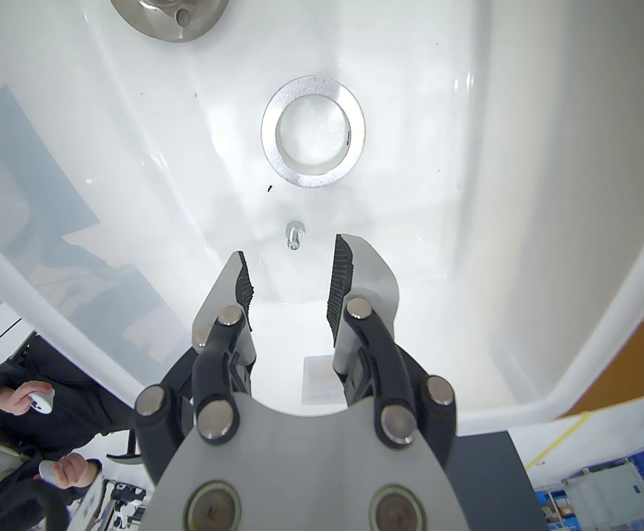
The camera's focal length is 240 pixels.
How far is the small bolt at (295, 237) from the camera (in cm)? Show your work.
Real size ≈ 2.0 cm
Endpoints: (295, 220), (295, 250)
Size in pixels = 250 - 220 = 30 px
Depth = focal length × real size / size in pixels = 240 × 2.0 / 30 = 16.0 cm
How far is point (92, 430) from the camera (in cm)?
75.2
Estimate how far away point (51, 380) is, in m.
0.674
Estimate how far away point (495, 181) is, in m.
0.136
